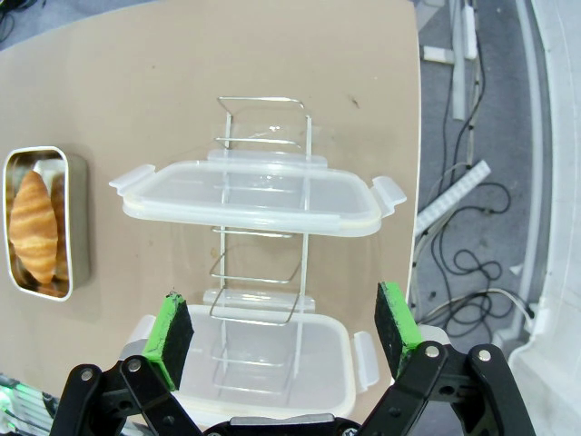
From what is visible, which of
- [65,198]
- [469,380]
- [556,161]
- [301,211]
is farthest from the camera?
[556,161]

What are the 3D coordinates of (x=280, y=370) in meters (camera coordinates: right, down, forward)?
(-0.017, 0.180, 0.378)

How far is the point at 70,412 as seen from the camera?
0.065 metres

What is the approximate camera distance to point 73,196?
34.1 centimetres

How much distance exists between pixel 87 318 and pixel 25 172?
22.3 cm

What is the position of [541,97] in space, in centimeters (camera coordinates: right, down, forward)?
(124.5, -63.2, 123.4)

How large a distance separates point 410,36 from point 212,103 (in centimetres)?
25.1

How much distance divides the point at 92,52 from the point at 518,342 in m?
1.987

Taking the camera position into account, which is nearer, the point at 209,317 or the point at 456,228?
the point at 209,317

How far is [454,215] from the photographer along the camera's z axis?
1.370 meters

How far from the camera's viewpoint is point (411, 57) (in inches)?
13.47

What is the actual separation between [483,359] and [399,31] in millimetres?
382

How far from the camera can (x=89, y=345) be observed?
15.15 inches

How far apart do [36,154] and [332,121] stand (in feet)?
1.297

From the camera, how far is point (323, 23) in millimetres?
341

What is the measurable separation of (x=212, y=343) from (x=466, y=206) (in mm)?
1341

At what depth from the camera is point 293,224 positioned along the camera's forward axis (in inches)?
8.74

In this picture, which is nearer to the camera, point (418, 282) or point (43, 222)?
point (43, 222)

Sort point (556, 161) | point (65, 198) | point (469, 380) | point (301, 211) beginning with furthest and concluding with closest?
point (556, 161)
point (65, 198)
point (301, 211)
point (469, 380)

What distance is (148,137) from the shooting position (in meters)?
0.355

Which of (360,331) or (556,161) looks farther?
(556,161)

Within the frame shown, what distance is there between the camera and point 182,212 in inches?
8.74

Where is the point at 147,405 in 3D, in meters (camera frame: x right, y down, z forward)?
(-0.040, 0.049, 0.074)
